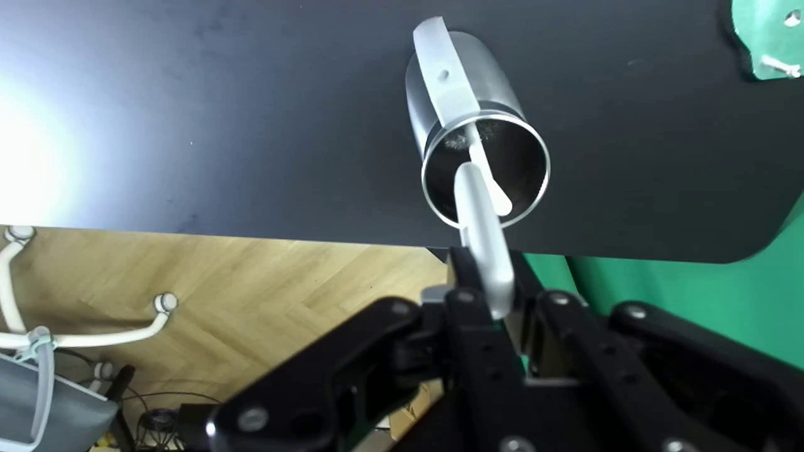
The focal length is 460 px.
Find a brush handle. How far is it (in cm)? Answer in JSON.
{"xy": [481, 220], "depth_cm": 16.3}
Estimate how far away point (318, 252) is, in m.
1.534
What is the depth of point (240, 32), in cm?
46.5
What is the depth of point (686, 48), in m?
0.484
